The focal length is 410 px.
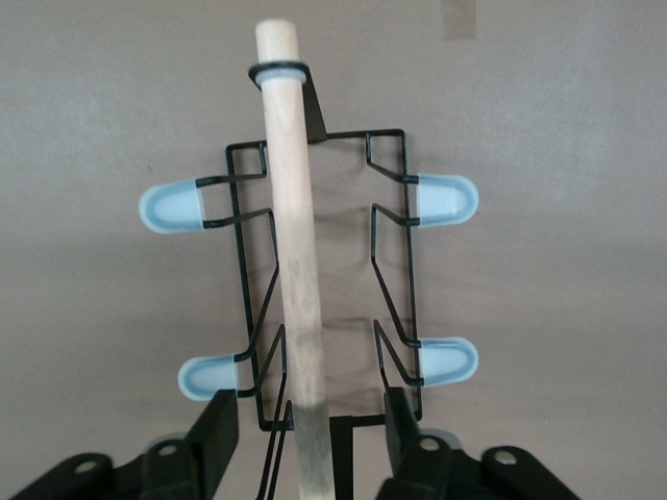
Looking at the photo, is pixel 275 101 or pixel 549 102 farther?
pixel 549 102

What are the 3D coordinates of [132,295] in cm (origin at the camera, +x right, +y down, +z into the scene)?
(-16.3, 3.3, 32.1)

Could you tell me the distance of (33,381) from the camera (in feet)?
1.10

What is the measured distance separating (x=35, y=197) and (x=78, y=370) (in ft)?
0.47

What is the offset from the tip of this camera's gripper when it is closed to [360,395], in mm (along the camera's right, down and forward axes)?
(29, 53, 165)

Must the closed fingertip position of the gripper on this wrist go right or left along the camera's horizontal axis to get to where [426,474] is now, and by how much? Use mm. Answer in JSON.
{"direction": "right", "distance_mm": 32}

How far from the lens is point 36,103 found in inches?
11.79

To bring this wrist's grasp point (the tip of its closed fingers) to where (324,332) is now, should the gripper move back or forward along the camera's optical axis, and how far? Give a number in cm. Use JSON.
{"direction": "forward", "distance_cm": 15.8}

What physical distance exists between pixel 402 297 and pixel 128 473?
234mm

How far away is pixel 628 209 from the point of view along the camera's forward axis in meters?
0.30

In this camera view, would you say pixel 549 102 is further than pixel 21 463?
No

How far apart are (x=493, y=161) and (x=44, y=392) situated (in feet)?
1.34

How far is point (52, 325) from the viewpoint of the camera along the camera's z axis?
0.33 meters

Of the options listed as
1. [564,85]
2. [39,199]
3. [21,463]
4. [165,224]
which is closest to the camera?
[165,224]

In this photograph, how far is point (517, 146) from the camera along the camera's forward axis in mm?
296

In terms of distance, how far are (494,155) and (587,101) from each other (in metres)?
0.08

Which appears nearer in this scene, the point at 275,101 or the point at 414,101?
the point at 275,101

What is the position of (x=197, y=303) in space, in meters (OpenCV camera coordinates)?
(-0.111, 0.039, 0.321)

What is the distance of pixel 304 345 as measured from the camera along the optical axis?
0.14 meters

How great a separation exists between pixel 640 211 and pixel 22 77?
0.47 meters

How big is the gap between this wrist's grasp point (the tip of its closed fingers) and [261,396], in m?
0.18

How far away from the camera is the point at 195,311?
0.32m

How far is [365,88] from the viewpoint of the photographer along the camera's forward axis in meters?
0.29

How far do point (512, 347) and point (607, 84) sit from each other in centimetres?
20.6

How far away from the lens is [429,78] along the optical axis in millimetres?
290

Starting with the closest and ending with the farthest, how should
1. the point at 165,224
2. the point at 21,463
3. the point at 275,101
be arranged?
the point at 275,101 → the point at 165,224 → the point at 21,463

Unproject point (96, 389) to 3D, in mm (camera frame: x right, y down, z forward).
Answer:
(-201, 112, 334)
